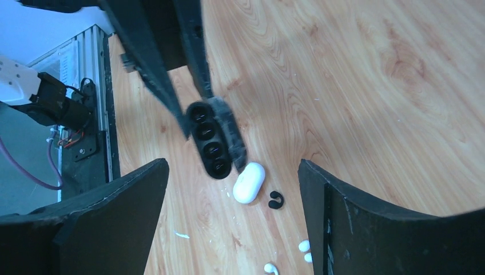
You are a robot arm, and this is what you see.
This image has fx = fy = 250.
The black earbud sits 24.8 cm from the gripper's fingertips.
